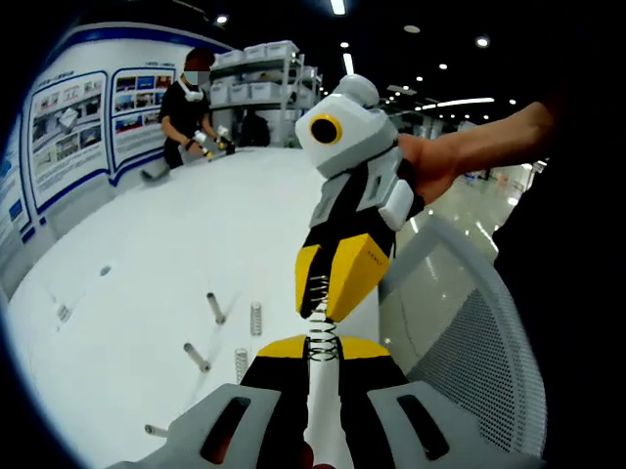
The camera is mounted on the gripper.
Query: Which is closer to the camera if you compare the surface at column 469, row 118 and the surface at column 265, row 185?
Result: The surface at column 265, row 185.
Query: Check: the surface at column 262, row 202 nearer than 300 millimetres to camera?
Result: Nope.
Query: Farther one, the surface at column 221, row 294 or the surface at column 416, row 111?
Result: The surface at column 416, row 111.
